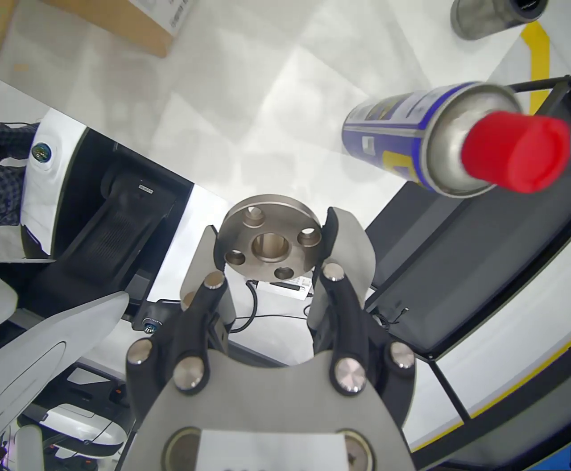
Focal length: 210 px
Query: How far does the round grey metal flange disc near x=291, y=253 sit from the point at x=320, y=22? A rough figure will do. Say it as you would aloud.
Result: two hundred forty-five millimetres
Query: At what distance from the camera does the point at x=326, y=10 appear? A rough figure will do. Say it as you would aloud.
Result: two hundred one millimetres
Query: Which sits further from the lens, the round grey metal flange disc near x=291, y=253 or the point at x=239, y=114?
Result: the point at x=239, y=114
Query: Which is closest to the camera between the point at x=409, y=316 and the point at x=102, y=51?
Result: the point at x=102, y=51
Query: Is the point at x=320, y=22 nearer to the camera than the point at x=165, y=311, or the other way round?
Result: the point at x=320, y=22
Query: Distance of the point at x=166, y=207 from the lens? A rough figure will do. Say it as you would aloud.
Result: six hundred forty millimetres
